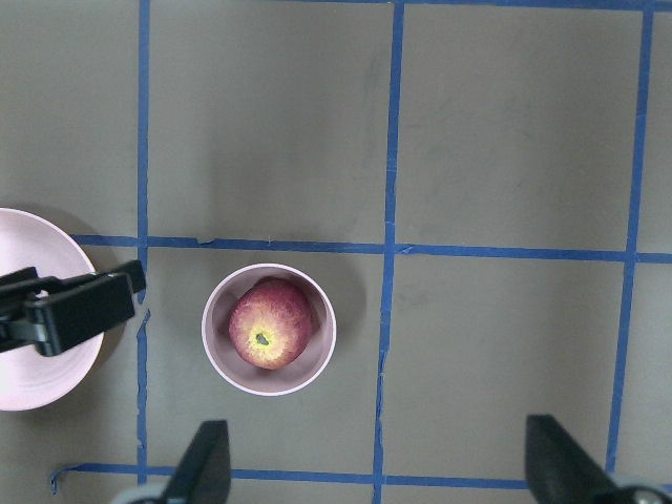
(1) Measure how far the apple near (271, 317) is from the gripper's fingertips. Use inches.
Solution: about 10.5 inches
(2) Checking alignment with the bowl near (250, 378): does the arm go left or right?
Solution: left
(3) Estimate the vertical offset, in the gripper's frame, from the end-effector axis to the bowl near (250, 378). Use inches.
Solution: 3.4 inches down
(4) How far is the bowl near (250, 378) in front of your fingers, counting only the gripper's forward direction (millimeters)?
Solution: about 278 millimeters
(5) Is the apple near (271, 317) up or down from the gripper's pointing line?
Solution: down
